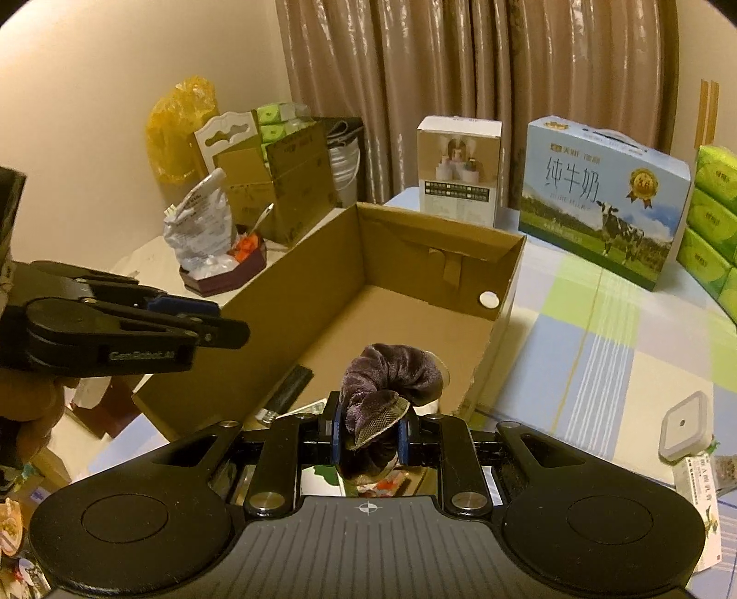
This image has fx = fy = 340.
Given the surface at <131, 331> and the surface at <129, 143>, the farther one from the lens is the surface at <129, 143>.
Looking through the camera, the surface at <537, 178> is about 47.8 centimeters away.
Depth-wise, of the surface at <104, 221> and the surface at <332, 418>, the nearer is the surface at <332, 418>.
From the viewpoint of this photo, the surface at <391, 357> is 13.4 centimeters away.
